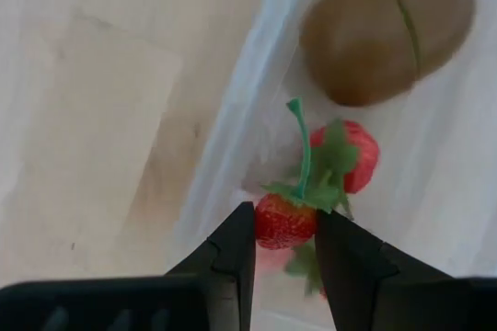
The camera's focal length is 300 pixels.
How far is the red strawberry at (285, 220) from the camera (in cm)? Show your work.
Actual span ≈ 1.6 cm
Edge pixels: (285, 199), (285, 247)
Span in pixels = 247 - 199 = 48 px
Depth = focal length * actual span / span in pixels = 300 * 1.6 / 48 = 10.0 cm
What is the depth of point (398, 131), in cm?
15.3
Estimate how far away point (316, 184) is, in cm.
11.7
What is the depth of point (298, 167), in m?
0.145
